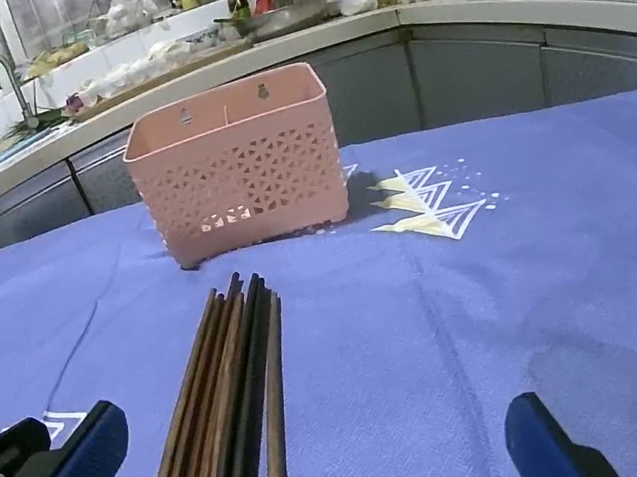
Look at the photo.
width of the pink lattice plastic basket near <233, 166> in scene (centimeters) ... 16
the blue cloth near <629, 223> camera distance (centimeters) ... 27
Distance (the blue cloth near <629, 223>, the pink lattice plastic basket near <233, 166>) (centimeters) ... 29
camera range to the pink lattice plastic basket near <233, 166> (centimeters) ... 33
